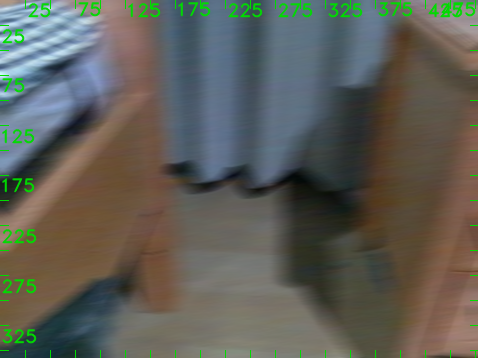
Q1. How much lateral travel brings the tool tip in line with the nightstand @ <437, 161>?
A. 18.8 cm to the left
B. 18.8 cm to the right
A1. B

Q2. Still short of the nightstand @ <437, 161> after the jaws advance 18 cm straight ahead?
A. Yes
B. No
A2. A

